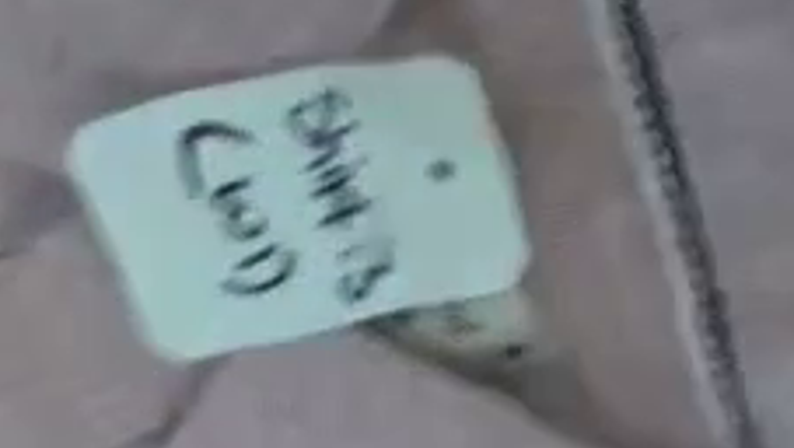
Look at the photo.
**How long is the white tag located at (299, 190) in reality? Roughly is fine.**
5 cm

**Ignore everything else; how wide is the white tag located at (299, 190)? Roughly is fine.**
3 cm

